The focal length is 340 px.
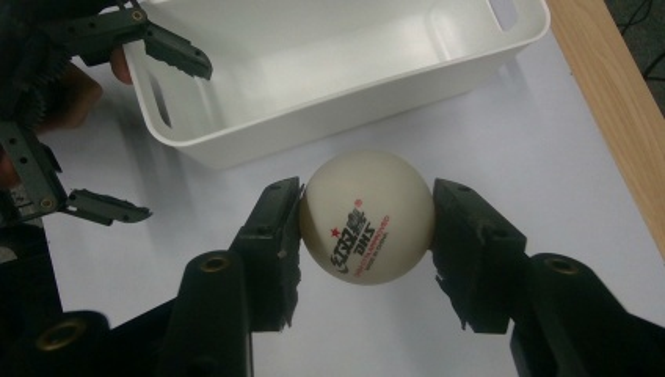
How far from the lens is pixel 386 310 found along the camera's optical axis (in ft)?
0.938

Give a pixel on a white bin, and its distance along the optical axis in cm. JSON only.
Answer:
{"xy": [328, 118], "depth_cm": 24.8}

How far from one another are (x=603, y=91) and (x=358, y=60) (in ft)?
0.858

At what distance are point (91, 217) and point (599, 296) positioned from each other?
0.214 metres

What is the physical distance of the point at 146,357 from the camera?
0.061 metres

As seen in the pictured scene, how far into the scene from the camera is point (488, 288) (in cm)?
7.3

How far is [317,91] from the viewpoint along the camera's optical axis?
1.020ft

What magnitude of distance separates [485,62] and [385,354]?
0.784 ft

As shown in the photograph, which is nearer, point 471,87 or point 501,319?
point 501,319

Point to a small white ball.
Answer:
(367, 217)

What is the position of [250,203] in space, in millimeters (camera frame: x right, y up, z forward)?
(-70, -13, 292)

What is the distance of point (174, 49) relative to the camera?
0.196 metres

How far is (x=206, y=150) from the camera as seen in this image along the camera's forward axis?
0.720 ft

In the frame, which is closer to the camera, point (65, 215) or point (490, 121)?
point (65, 215)

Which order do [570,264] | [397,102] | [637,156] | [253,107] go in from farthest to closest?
[637,156]
[253,107]
[397,102]
[570,264]

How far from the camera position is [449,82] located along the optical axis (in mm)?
266

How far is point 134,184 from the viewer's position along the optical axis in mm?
287

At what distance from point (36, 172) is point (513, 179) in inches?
13.74

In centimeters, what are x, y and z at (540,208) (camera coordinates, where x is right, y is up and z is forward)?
(19.3, -1.9, 31.5)
